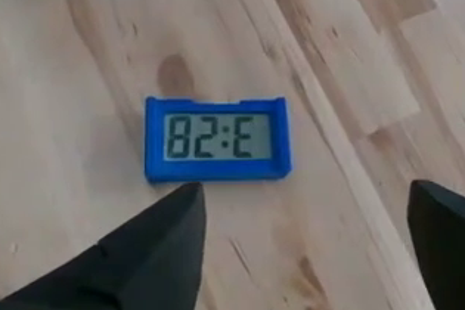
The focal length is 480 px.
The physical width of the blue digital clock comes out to 3 cm.
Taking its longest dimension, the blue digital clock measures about 6 cm.
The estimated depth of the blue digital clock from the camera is 21 cm.
